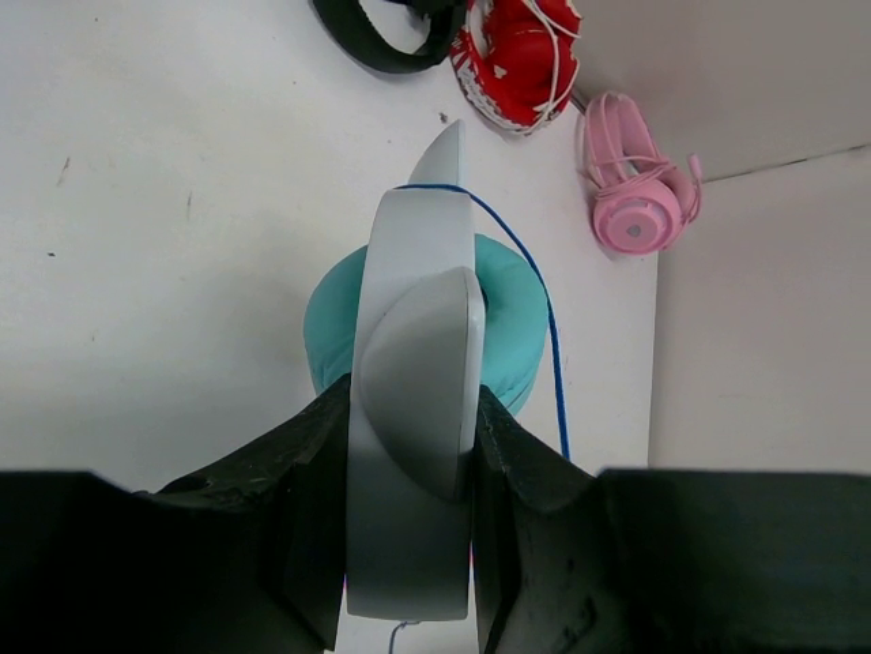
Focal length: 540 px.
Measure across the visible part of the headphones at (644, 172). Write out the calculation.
Physical size ≈ 15.9 cm
Edges: (584, 174), (701, 171)
Apparent size = √((701 - 584)² + (174 - 171)²) = 117 px
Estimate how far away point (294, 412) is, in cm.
36.9
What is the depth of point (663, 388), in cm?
83.8
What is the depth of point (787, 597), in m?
0.029
